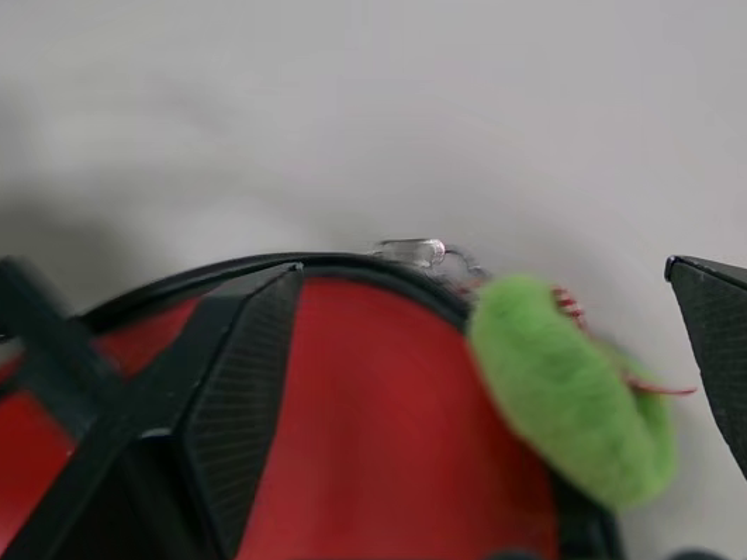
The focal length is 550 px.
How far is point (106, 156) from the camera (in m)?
0.229
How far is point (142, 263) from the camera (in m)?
0.197
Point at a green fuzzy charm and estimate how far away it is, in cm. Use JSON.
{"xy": [569, 387], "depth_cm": 13.2}
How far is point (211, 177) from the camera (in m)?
0.224
